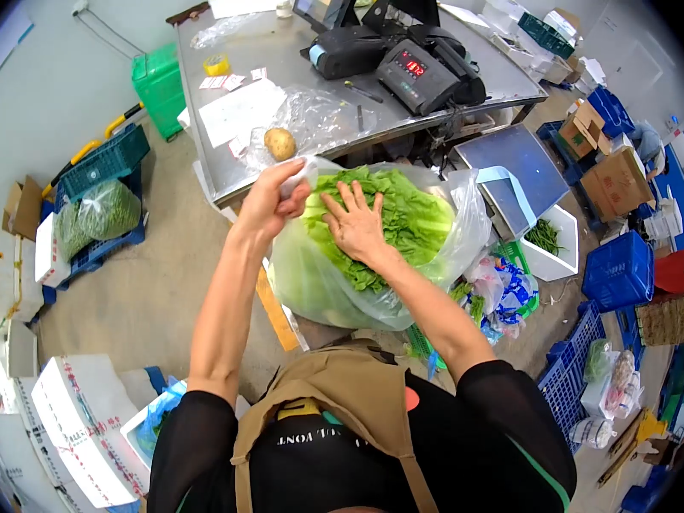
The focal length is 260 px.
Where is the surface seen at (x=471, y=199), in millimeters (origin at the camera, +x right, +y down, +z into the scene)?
(246, -107, 447)

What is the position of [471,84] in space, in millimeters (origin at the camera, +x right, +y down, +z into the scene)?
(425, -557, 644)

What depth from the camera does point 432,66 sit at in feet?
1.99

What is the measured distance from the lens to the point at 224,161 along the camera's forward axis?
25.42 inches

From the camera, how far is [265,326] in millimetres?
1316

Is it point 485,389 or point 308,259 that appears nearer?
point 485,389

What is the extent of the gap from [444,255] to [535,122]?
2524 mm

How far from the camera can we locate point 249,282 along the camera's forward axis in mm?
329

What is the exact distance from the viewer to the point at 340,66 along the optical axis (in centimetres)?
69.2

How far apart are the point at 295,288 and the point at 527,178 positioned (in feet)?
3.72

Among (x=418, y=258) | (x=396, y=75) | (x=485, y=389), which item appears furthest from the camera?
(x=396, y=75)

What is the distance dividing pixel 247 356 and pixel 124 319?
0.98 m

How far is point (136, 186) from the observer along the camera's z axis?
141.6 centimetres

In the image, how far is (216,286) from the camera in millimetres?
311

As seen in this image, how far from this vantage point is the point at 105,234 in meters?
1.07

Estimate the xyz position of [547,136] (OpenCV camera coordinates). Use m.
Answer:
(2.027, -1.178, 1.783)

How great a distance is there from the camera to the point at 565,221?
1.36m

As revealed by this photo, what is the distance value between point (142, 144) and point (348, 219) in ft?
5.49

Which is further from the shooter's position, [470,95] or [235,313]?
[470,95]

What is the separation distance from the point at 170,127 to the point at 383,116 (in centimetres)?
168.0

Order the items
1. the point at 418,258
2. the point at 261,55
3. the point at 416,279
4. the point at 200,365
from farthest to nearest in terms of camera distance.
the point at 261,55 > the point at 418,258 > the point at 416,279 > the point at 200,365

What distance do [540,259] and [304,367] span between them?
159.0 cm
